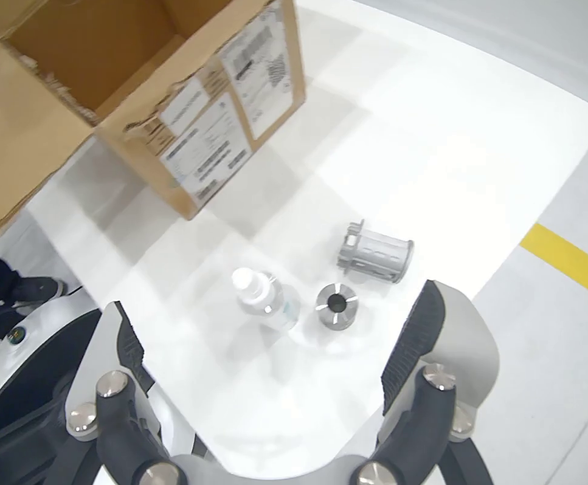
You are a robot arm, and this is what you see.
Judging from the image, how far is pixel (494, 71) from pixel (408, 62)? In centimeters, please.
~11.1 centimeters

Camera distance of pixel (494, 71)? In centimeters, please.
~39.8 centimeters

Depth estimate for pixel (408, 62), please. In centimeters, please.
~42.8 centimeters

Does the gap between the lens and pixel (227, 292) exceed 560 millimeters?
Nope

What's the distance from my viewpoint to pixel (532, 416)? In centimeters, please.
~69.6 centimeters

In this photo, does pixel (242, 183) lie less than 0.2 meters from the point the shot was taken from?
Nope

